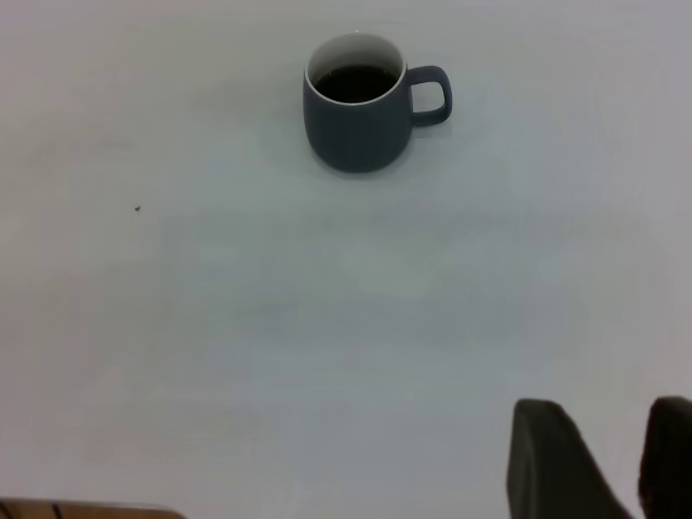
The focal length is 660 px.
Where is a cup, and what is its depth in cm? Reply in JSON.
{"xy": [357, 124], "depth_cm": 52.6}
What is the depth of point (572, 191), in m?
0.563
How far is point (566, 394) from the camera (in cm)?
47.9
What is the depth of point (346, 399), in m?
0.483
